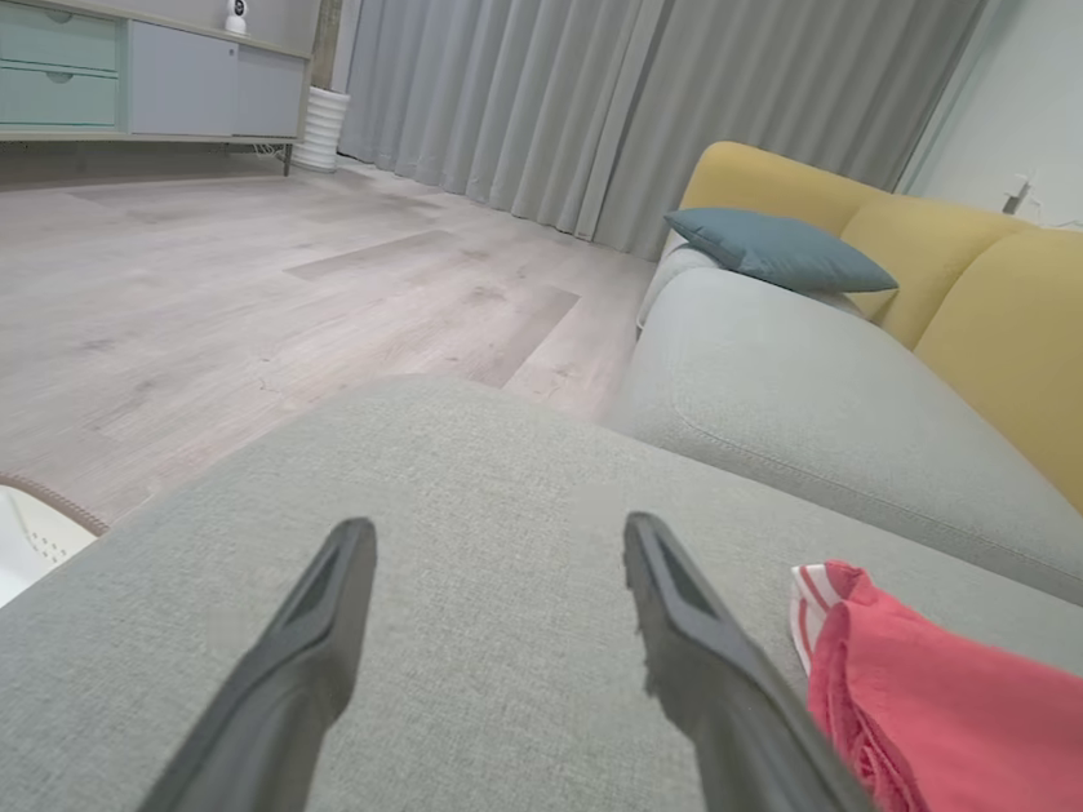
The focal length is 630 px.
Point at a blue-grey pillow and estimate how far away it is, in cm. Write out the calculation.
Position in the image: (768, 248)
Opposite edges: (670, 213), (892, 288)
Span in pixels = √((892 − 670)² + (288 − 213)²) = 234 px
Physical span ≈ 63.8 cm
Distance = focal length × physical span ÷ span in pixels = 630 × 63.8 ÷ 234 = 171.8 cm
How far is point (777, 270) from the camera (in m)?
1.567
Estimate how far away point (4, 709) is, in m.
0.205
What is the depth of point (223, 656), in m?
0.236
